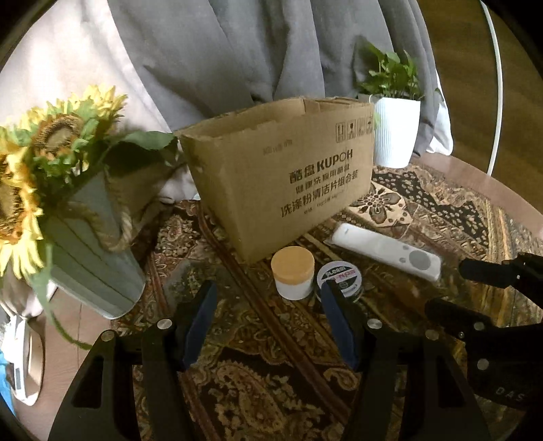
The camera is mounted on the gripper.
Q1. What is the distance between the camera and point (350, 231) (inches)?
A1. 9.3

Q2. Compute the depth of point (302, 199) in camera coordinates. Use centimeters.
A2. 22.5

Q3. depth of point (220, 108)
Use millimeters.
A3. 297

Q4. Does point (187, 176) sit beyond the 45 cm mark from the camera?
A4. no

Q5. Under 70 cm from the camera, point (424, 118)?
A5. yes

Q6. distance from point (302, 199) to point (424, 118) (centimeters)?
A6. 43.7

